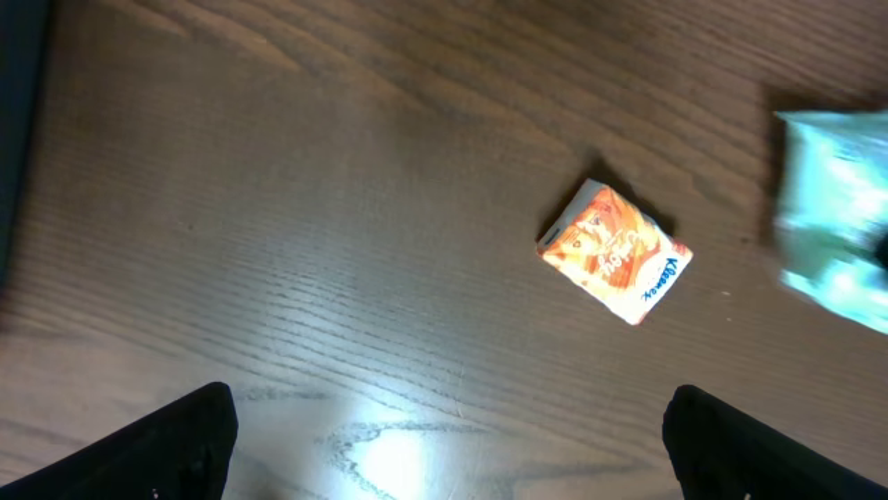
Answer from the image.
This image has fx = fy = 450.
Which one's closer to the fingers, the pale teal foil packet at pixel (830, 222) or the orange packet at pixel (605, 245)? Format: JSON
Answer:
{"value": "orange packet"}
